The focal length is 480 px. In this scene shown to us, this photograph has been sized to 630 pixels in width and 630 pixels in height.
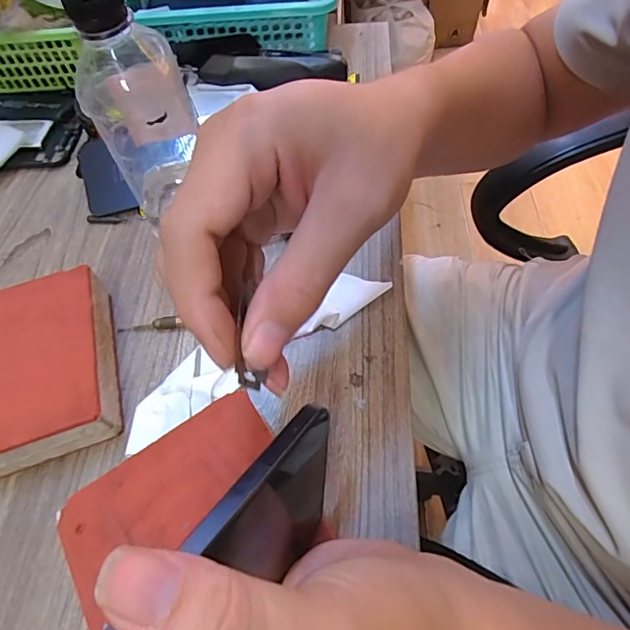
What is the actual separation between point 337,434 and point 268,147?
0.198 meters

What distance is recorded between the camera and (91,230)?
396 millimetres

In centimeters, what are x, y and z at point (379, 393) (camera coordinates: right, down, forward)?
(4.1, 4.8, 31.6)

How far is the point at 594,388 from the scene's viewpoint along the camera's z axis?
32.9 centimetres

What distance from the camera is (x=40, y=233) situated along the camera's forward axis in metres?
0.400

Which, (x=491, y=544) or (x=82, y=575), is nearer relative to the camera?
(x=82, y=575)

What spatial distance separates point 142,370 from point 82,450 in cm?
6.0

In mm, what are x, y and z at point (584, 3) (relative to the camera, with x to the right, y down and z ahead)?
(172, -200, 285)

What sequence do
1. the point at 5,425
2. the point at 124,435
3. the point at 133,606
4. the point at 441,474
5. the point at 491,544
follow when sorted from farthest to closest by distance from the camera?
the point at 441,474, the point at 491,544, the point at 124,435, the point at 5,425, the point at 133,606

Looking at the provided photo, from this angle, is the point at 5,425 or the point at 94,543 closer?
the point at 94,543

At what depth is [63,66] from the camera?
1.480 feet

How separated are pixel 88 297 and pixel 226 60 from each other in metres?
0.263

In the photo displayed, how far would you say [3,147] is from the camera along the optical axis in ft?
1.386

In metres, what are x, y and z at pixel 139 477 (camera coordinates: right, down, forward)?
(-0.095, 0.084, 0.265)

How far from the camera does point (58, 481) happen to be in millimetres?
306

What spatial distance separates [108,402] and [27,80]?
15.05 inches

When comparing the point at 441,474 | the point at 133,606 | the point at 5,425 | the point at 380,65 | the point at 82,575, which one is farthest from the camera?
the point at 441,474

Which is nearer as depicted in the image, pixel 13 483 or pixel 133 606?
pixel 133 606

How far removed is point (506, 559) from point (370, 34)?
1.700 feet

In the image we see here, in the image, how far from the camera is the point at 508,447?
0.433 meters

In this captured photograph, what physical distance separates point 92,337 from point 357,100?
226 millimetres

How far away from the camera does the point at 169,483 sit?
0.863ft

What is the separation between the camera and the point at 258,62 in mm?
422
